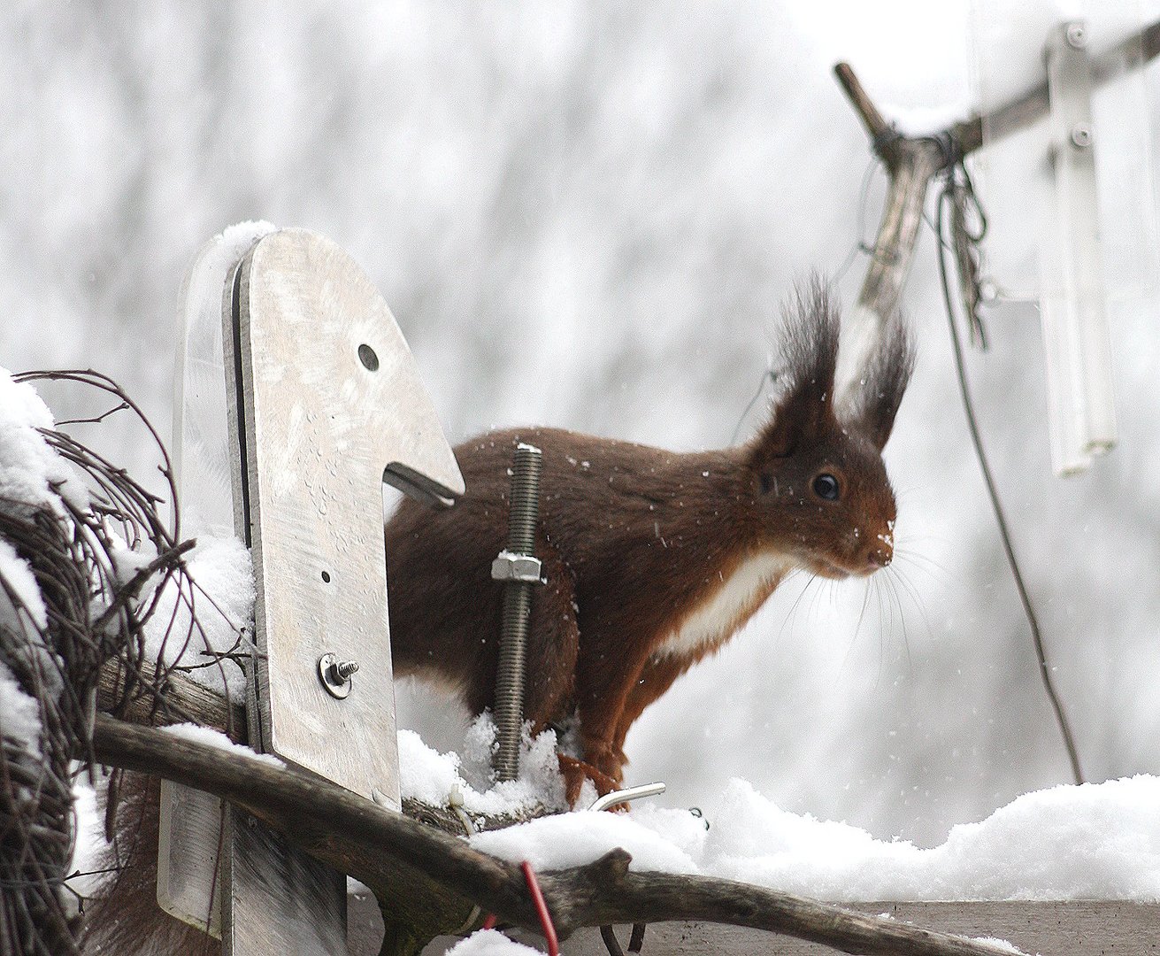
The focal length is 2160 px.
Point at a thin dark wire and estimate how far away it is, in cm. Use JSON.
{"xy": [995, 497], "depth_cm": 97.7}
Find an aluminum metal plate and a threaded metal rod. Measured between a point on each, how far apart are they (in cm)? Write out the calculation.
Aluminum metal plate: at (325, 495), depth ≈ 70.1 cm
Threaded metal rod: at (515, 611), depth ≈ 76.8 cm
Offset across the image ≈ 7.3 cm
Depth offset = 76.8 − 70.1 = 6.7 cm
Total distance = √(offset across the image² + depth offset²) = √(7.3² + 6.7²) = 9.9 cm
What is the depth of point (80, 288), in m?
1.198
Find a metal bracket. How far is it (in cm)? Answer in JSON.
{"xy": [1075, 265], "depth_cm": 85.5}
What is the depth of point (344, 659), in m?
0.682
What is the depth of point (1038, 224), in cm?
86.9
